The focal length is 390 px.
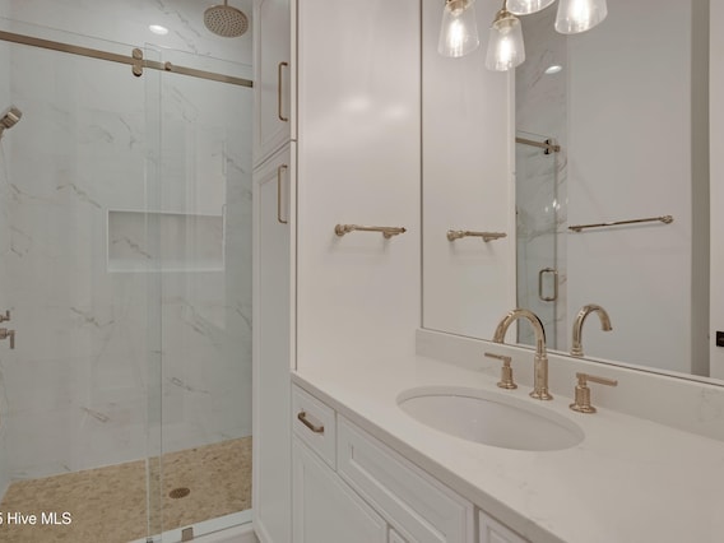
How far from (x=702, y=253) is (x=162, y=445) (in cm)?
237

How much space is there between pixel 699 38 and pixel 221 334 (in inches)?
93.4

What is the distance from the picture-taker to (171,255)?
7.33 ft

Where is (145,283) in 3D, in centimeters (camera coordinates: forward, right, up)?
(225, -125, -7)

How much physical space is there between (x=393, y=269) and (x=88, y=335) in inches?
72.4

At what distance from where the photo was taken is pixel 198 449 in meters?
2.21

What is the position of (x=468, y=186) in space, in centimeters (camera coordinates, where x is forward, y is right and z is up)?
(145, 40, 32)

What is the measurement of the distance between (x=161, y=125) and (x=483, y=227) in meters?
1.88

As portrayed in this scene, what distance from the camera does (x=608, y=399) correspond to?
87 centimetres

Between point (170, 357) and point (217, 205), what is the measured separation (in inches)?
36.4

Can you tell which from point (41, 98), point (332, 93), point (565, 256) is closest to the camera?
point (565, 256)

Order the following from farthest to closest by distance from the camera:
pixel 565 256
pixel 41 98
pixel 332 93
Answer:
pixel 41 98, pixel 332 93, pixel 565 256

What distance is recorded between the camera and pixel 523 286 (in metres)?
1.18

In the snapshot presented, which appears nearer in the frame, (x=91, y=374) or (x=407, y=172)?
(x=407, y=172)

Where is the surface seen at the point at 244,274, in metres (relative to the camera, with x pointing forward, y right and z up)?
(2.38, -0.72, -0.02)

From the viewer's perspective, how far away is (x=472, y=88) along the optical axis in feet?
4.68

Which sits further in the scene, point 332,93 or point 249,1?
point 249,1

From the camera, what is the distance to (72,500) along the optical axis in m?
1.88

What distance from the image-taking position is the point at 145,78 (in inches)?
84.7

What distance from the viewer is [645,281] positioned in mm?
856

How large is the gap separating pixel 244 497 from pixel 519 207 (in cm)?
180

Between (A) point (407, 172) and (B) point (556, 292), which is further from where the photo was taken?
(A) point (407, 172)

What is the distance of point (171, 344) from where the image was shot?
2257 millimetres
